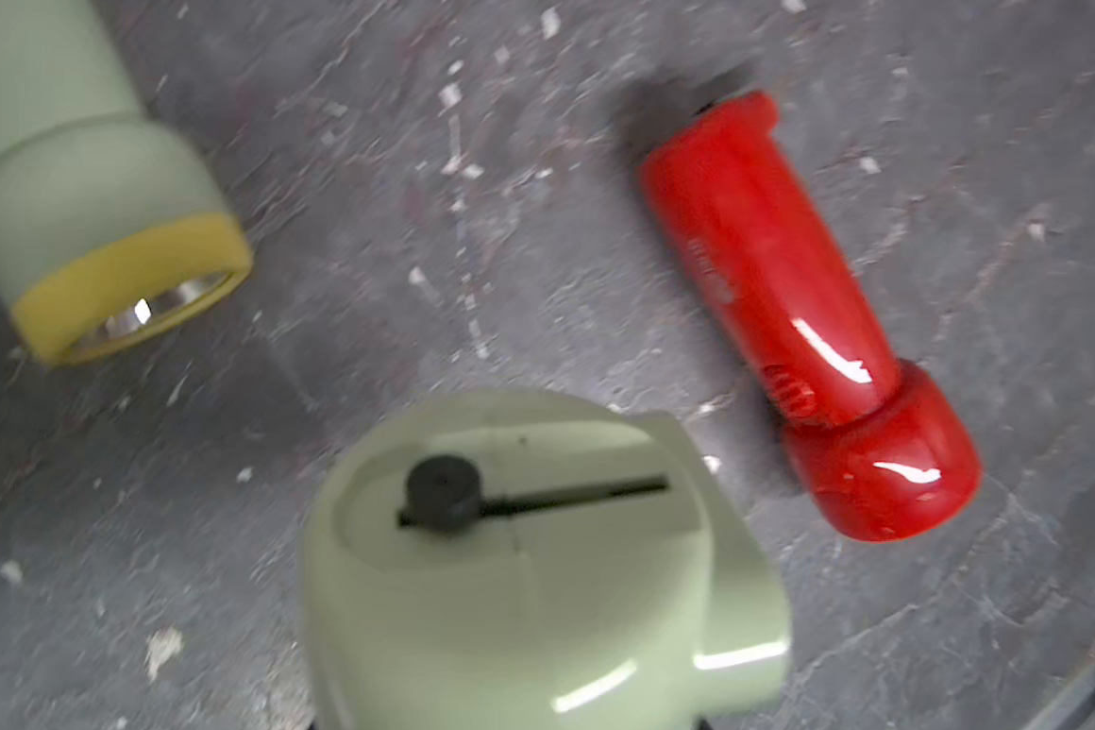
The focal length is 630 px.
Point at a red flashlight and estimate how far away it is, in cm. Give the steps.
Pixel: (882, 454)
Endpoints: (691, 125), (927, 529)
Span in the image = sqrt((927 - 691)**2 + (529 - 125)**2) = 468 px
Actual span ~ 11.9 cm
Distance = focal length * actual span / span in the image = 630 * 11.9 / 468 = 16.0 cm
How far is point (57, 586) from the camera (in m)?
0.15
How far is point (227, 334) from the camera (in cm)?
16.3
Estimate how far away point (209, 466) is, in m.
0.16
